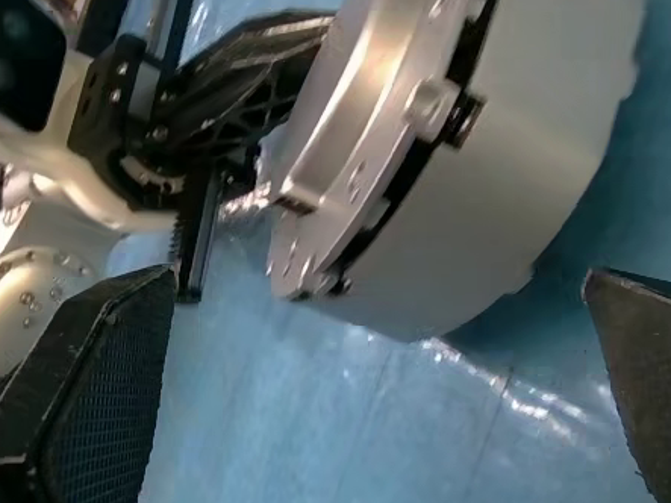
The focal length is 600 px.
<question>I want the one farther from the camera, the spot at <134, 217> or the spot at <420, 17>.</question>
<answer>spot at <134, 217></answer>
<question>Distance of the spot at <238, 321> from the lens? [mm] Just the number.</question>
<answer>247</answer>
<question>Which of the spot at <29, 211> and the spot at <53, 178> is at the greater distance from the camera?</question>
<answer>spot at <29, 211></answer>
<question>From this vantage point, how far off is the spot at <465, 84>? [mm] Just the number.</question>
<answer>86</answer>
